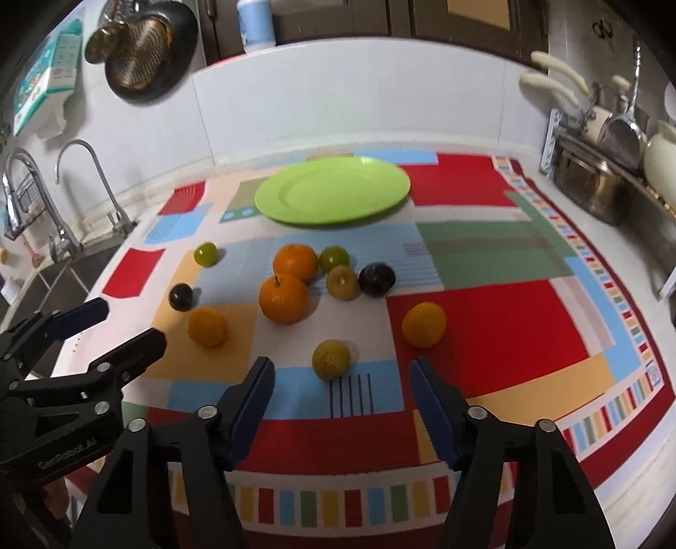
Work out which of the dark plum and the yellow-green fruit is closer to the camera.

The yellow-green fruit

Is the dark plum small enough across to fit a 0.7 inches opening? (yes/no)

No

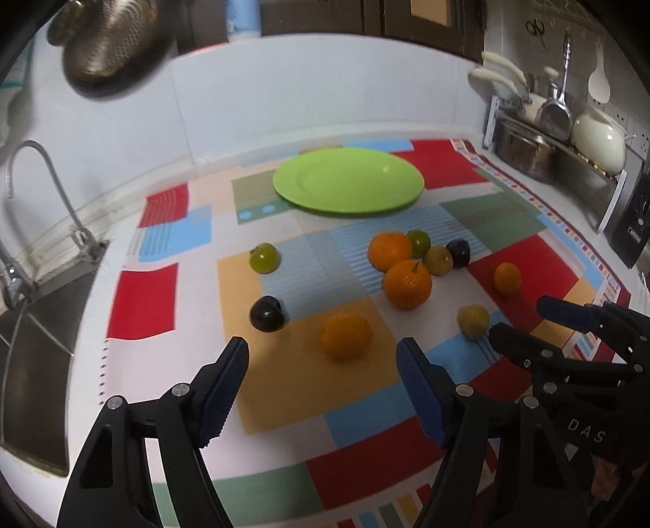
Work out which of the small orange and the patchwork mat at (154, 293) is closer to the camera.

The small orange

Is the small orange small enough across to fit a 0.7 inches opening? (yes/no)

No

